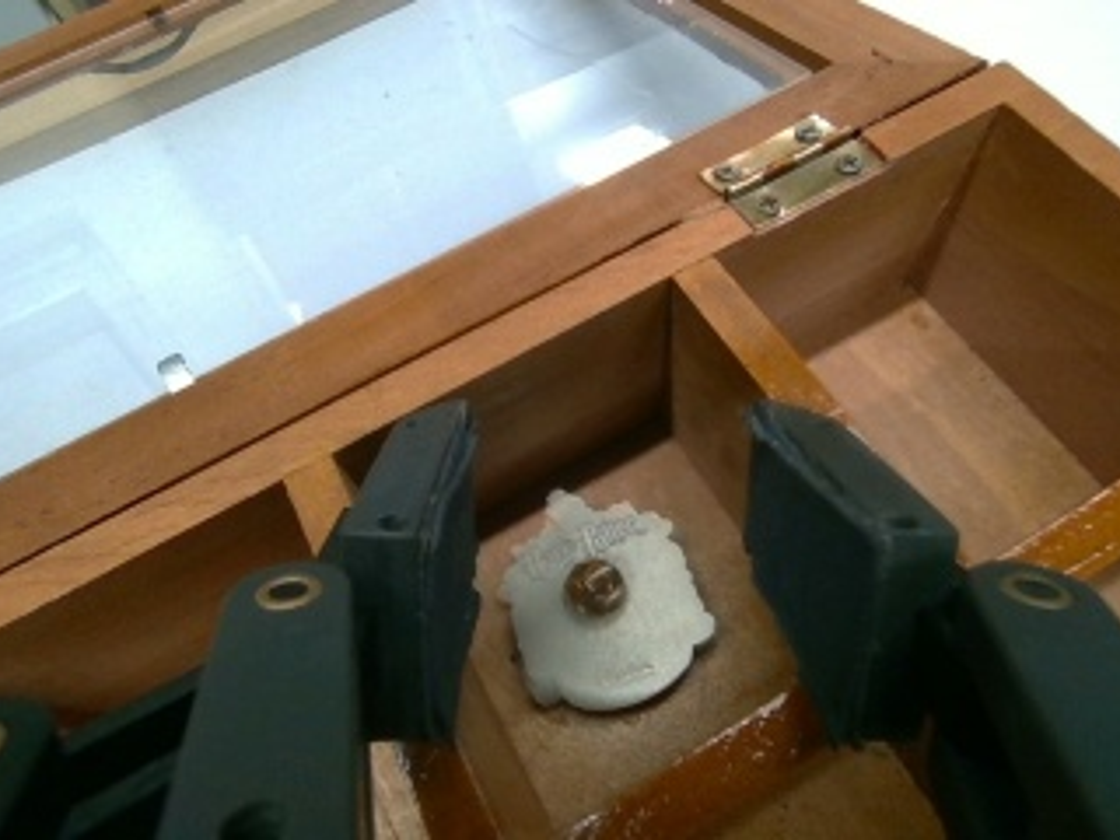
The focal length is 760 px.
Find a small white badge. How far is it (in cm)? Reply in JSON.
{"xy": [610, 621], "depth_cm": 13.5}
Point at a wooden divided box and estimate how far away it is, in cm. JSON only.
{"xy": [999, 306], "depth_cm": 14.4}
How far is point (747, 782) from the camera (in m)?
0.083
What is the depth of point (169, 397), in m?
0.120
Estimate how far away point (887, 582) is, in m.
0.067
